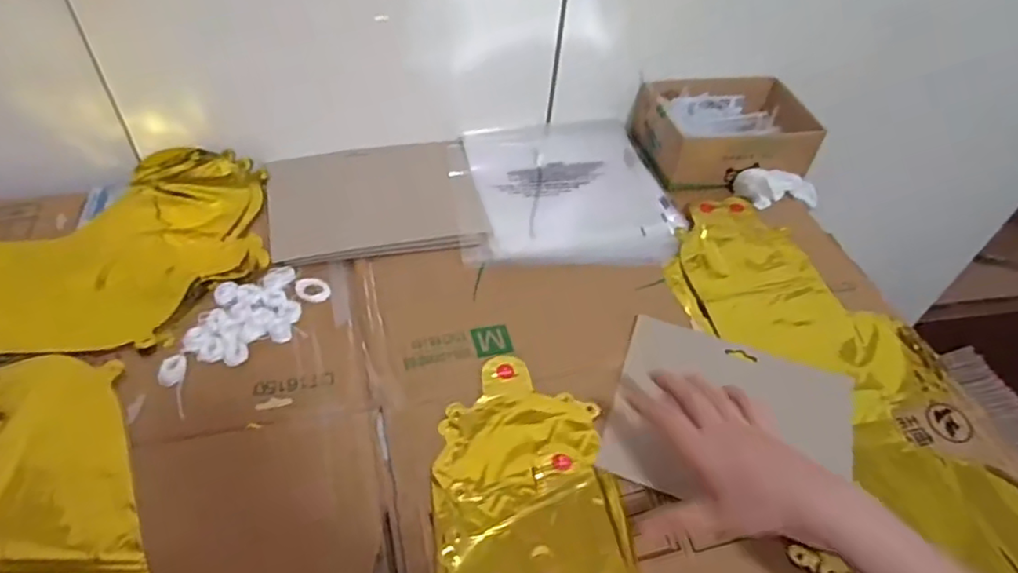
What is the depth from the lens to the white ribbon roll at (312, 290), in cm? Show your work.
Edge pixels: (294, 290), (331, 290)
Actual span across the view ~ 3.3 cm
Apparent span = 331 - 294 = 37 px
Focal length ~ 630 px
Depth = focal length * actual span / apparent span = 630 * 3.3 / 37 = 56.2 cm
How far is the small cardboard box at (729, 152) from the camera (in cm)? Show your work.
Edge pixels: (631, 137), (827, 130)
Actual span across the view ~ 24.1 cm
Apparent span = sqrt((827 - 631)**2 + (137 - 130)**2) = 196 px
Depth = focal length * actual span / apparent span = 630 * 24.1 / 196 = 77.5 cm
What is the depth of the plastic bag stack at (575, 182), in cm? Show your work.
Edge pixels: (483, 214), (683, 214)
Actual span across the view ~ 22.3 cm
Apparent span = 683 - 483 = 200 px
Depth = focal length * actual span / apparent span = 630 * 22.3 / 200 = 70.2 cm
